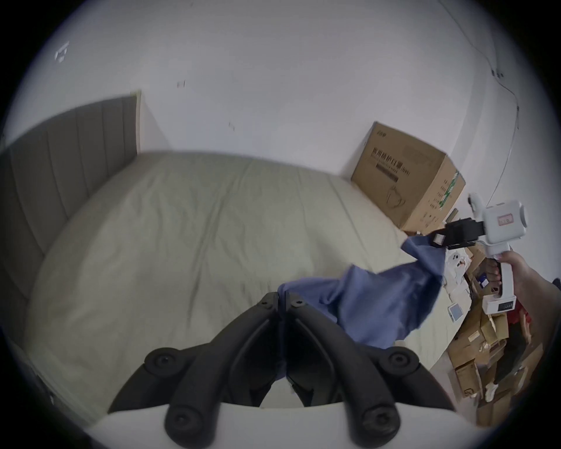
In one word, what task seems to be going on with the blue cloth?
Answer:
Folding
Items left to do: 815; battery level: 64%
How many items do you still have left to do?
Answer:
I have 815 items left to do.
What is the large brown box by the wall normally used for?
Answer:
A cardboard box is normally used for storing or shipping goods.
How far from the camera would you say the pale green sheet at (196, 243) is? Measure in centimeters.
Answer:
The pale green sheet at (196, 243) sits about 36.8 cm away.
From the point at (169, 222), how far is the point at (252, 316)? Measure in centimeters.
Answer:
It's about 42.6 cm.
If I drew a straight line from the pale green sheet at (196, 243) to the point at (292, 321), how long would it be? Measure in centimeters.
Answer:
approx 35.8 cm
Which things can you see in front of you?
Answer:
I can see a bed with a pale sheet, a padded headboard, a blue cloth, cardboard boxes, a white hand-held gripper and a person's hand.
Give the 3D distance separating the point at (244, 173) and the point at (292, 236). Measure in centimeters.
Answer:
approx 42.6 cm
